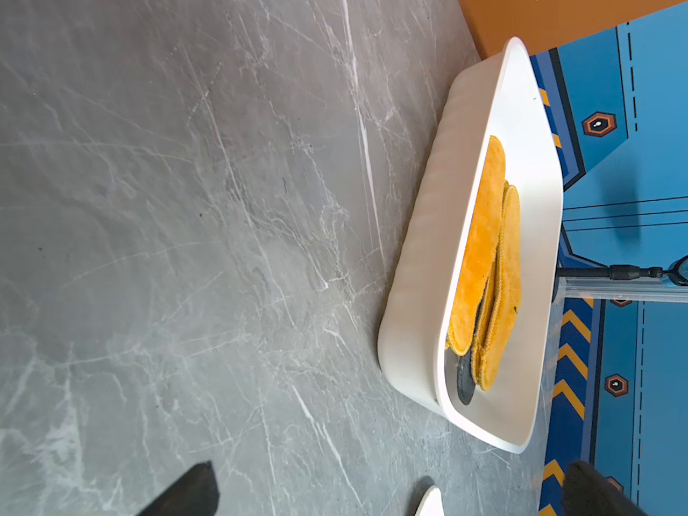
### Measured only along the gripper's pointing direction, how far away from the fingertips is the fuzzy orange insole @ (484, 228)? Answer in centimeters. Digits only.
27.3

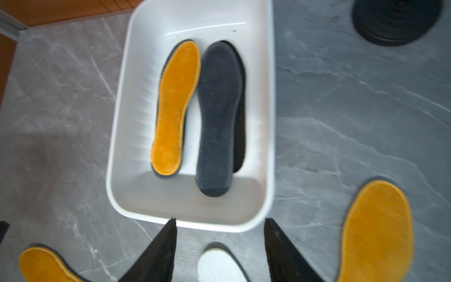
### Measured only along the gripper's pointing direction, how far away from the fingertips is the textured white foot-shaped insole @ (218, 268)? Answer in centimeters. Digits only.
7.8

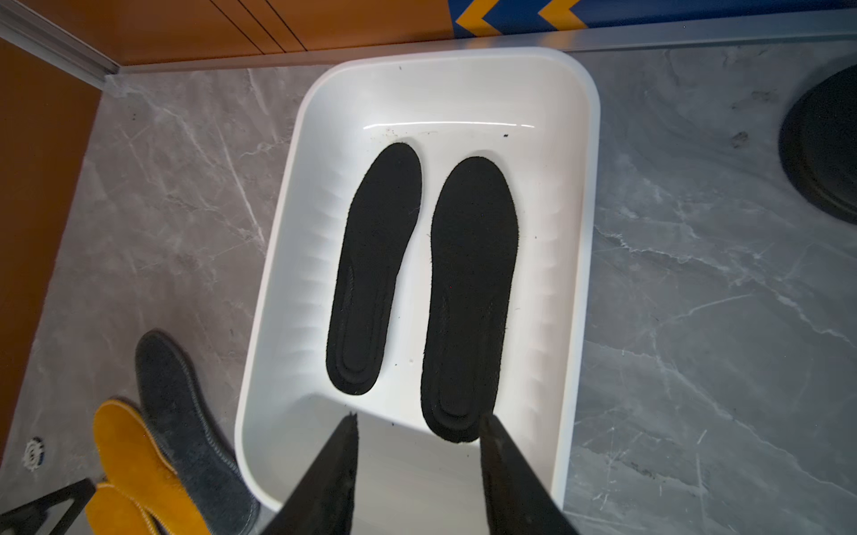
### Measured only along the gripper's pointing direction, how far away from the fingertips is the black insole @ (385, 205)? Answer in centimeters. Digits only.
23.7

